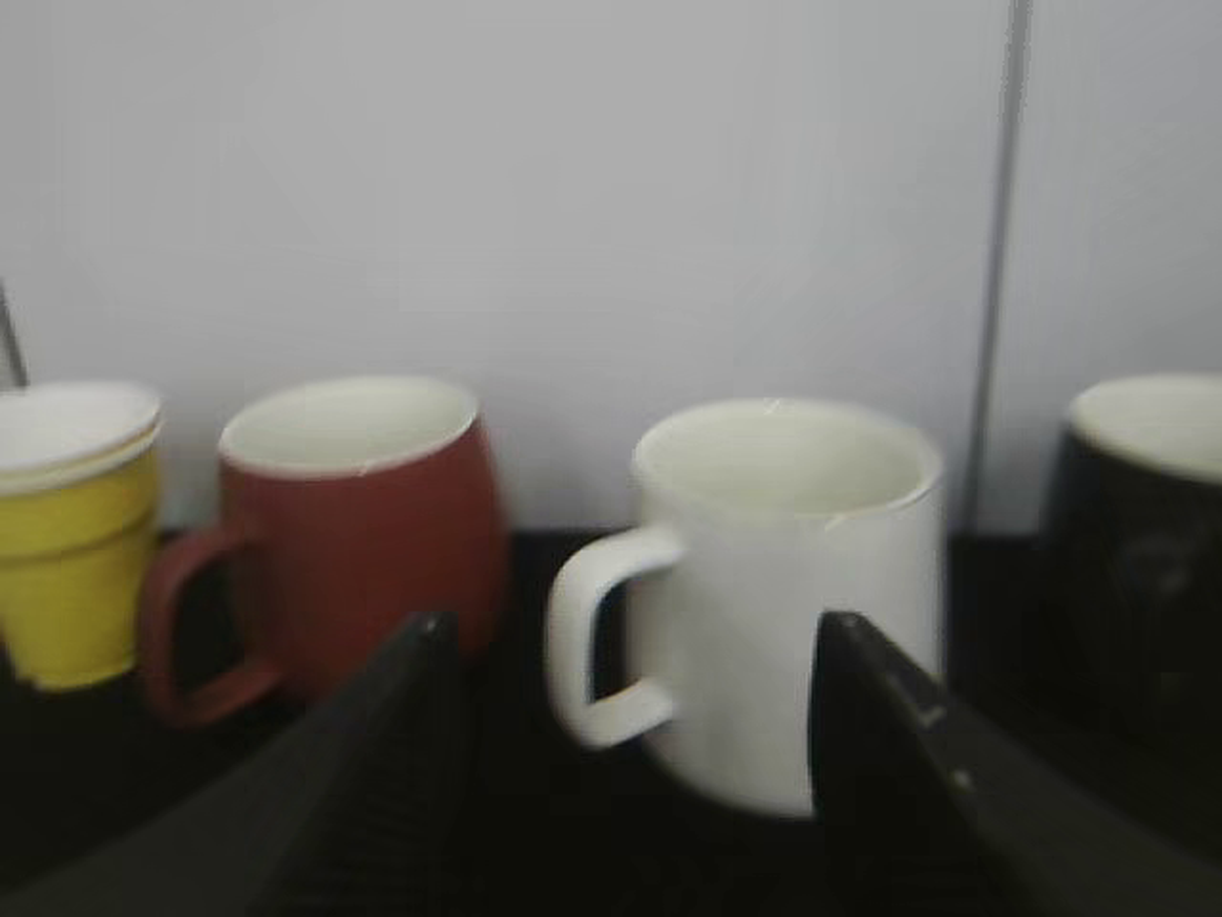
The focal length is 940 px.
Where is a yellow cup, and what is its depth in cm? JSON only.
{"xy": [75, 528], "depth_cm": 28.7}
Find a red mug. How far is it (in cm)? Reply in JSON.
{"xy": [352, 528], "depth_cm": 26.4}
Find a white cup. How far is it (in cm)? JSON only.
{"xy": [802, 593], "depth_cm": 21.8}
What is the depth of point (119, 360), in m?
0.398
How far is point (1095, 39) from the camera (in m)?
0.334
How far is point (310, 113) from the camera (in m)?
0.355
